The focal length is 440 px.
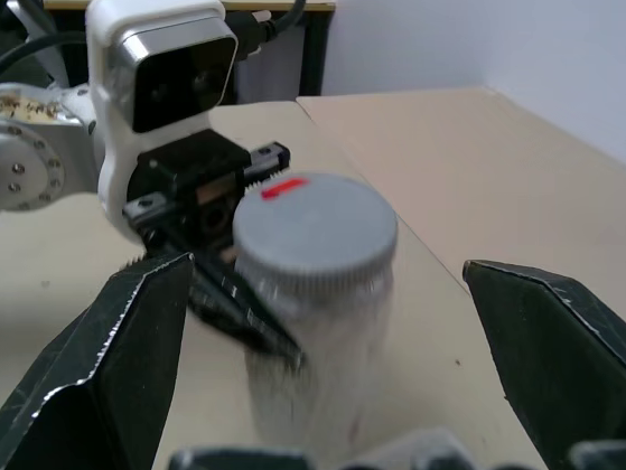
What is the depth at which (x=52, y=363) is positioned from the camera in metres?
0.059

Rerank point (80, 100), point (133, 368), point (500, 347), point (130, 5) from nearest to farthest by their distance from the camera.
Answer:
point (133, 368) < point (500, 347) < point (130, 5) < point (80, 100)

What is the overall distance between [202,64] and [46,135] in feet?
0.372

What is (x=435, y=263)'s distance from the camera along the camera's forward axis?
42.9cm

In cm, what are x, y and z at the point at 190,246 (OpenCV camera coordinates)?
(-4.9, 0.5, 17.5)

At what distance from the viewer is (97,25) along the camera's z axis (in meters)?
0.142

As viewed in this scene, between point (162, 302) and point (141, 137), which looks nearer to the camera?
point (162, 302)

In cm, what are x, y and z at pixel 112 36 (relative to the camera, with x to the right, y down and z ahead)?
(-6.7, -6.6, 14.2)

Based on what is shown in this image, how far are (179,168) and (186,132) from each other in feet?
0.086

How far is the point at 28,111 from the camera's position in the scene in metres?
0.219

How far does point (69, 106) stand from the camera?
0.228m

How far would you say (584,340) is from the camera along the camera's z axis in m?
0.067

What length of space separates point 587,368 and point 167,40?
0.483 ft

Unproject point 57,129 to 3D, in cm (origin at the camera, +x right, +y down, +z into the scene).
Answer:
(-13.1, -5.4, 21.9)

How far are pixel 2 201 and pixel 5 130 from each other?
0.143 feet

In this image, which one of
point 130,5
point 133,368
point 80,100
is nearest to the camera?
point 133,368

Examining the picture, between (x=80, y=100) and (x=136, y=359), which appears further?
(x=80, y=100)

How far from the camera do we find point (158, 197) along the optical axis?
0.567 feet

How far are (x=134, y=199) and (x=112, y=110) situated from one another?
0.133 feet

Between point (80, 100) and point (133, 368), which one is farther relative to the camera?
point (80, 100)

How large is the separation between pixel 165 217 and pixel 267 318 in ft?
0.204

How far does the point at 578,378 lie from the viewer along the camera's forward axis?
0.068 metres

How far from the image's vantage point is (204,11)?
0.158 m
